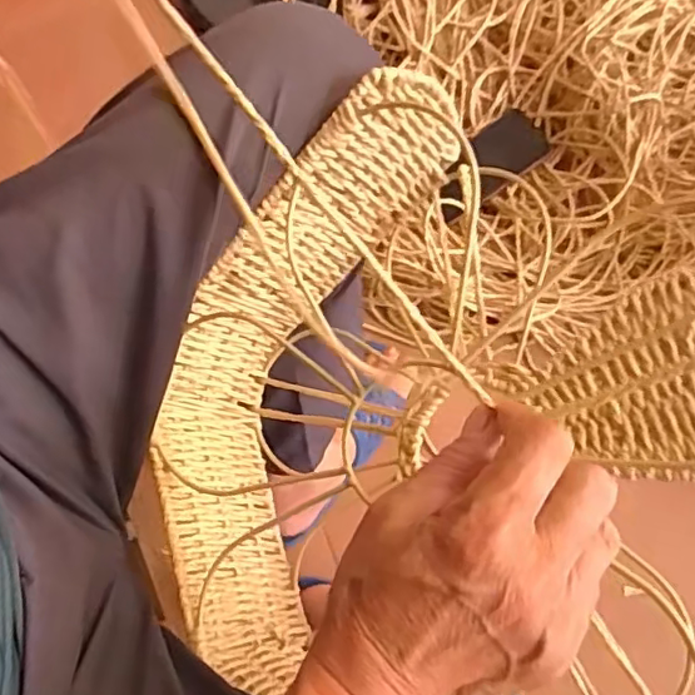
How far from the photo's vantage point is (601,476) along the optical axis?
0.281 m

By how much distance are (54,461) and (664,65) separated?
2.721ft

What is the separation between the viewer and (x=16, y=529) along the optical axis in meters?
0.341

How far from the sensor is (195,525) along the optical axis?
429 millimetres

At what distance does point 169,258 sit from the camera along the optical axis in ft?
1.361

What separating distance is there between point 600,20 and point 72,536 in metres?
0.807

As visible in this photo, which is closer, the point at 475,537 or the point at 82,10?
the point at 475,537

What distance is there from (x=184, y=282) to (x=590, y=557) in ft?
0.893

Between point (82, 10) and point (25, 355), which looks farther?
point (82, 10)

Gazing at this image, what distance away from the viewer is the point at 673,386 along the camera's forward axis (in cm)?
39.4

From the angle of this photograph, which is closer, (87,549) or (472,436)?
(472,436)

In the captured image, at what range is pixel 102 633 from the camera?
14.19 inches

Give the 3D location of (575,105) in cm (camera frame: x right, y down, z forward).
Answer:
(25.7, -27.0, 88.4)

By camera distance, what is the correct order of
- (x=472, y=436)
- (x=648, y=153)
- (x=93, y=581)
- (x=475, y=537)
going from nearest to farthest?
(x=475, y=537) < (x=472, y=436) < (x=93, y=581) < (x=648, y=153)

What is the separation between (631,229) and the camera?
86.2 centimetres

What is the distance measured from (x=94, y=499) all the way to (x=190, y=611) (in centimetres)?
9.1

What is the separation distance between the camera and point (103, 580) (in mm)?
384

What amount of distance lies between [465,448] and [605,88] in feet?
2.202

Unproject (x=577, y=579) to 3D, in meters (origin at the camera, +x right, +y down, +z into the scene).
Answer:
(0.089, 0.092, 0.274)

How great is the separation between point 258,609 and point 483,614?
228 mm

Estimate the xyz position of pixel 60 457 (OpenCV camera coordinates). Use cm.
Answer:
(-16.8, 6.5, 39.2)

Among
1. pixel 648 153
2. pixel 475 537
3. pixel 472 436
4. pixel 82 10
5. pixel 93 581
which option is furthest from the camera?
pixel 82 10

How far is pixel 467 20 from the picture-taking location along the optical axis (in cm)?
92.2
